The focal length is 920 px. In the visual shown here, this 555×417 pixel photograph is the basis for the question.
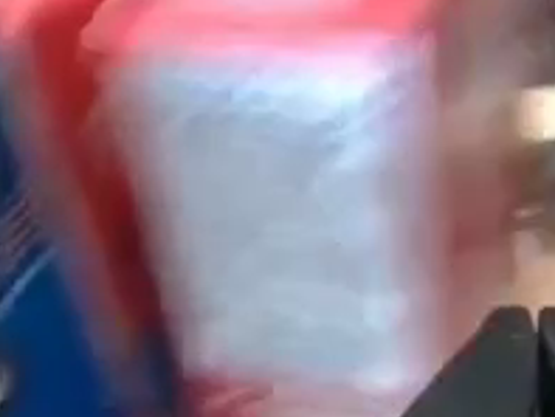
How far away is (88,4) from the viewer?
0.421ft

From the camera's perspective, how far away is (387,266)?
12.3cm

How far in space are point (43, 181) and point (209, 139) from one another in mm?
22

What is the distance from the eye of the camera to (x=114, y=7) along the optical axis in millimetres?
127

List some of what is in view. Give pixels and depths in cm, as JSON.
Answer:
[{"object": "stacked boxes", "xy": [300, 187], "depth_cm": 12.1}]

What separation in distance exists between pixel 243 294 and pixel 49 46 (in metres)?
0.043

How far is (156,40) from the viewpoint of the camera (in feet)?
0.391

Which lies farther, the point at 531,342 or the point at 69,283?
the point at 69,283

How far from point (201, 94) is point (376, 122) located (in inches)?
0.92

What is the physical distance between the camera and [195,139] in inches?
4.92

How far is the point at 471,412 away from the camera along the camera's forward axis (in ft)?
0.246

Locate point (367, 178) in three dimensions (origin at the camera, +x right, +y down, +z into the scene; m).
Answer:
(0.012, -0.004, 0.115)

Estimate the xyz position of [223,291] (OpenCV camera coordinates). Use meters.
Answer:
(-0.007, 0.012, 0.139)

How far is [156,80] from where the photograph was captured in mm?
122

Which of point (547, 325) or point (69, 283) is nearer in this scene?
point (547, 325)

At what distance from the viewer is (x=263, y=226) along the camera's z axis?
5.03 inches

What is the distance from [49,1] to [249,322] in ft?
0.174
